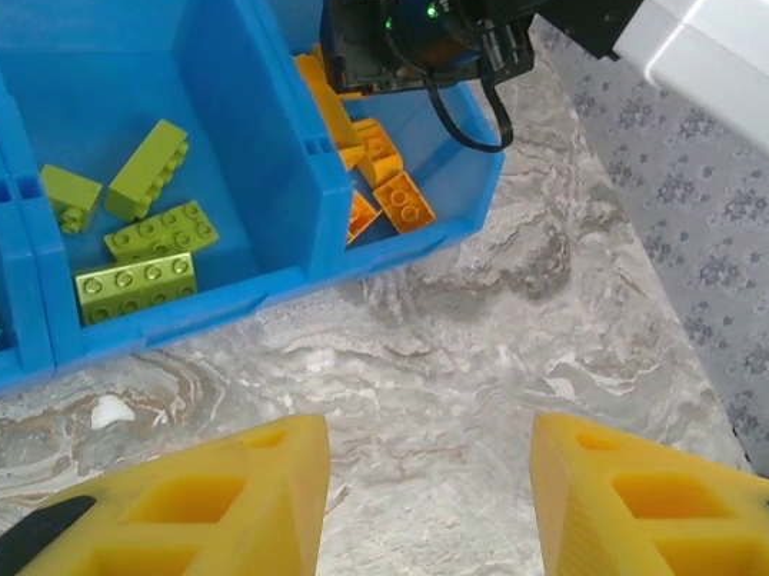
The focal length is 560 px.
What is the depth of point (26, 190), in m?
0.24
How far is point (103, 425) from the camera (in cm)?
31.0
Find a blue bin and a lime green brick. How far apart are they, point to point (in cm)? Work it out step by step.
Blue bin: at (107, 22), depth ≈ 38.3 cm
Lime green brick: at (136, 186), depth ≈ 34.2 cm
Offset across the image ≈ 12.4 cm
Depth offset = 38.3 - 34.2 = 4.1 cm
Straight-line distance = sqrt(offset across the image^2 + depth offset^2) = sqrt(12.4^2 + 4.1^2) = 13.1 cm
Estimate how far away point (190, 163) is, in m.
0.40
